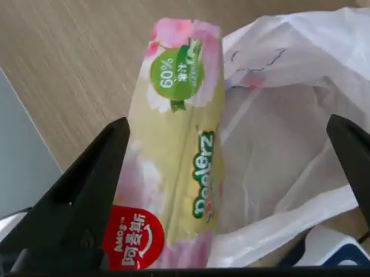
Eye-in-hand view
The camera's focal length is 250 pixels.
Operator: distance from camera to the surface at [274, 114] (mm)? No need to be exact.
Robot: 304 millimeters
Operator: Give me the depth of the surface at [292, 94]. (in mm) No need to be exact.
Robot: 303 millimeters
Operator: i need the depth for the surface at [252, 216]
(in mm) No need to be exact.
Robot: 282 millimeters
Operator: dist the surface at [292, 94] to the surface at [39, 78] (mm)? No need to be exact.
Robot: 302 millimeters
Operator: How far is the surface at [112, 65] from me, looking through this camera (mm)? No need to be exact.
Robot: 310 millimeters
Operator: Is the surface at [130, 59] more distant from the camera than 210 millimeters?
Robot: Yep
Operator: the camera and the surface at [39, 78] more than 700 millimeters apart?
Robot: Nope
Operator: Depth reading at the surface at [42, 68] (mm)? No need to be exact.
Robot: 310 millimeters
